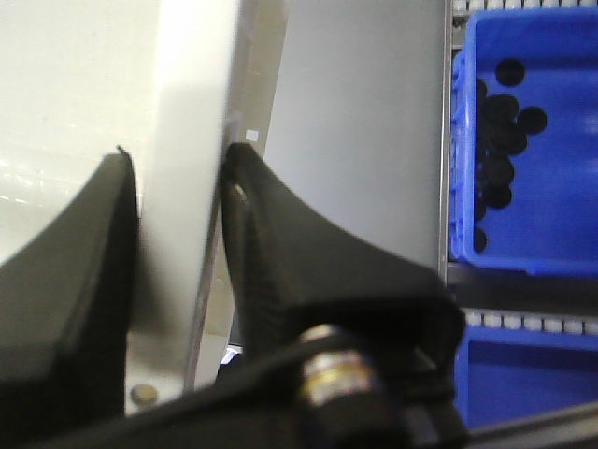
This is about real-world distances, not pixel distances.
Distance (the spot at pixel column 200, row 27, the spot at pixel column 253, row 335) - 6.8 centimeters
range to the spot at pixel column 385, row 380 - 6.5 centimeters
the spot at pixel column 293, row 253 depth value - 7.5 centimeters
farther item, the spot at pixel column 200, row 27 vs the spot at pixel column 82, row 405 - the spot at pixel column 200, row 27
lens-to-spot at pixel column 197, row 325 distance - 11.0 centimeters
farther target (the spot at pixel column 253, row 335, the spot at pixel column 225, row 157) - the spot at pixel column 225, row 157
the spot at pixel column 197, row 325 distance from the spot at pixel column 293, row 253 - 4.7 centimeters
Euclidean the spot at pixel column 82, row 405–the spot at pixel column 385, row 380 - 4.3 centimeters
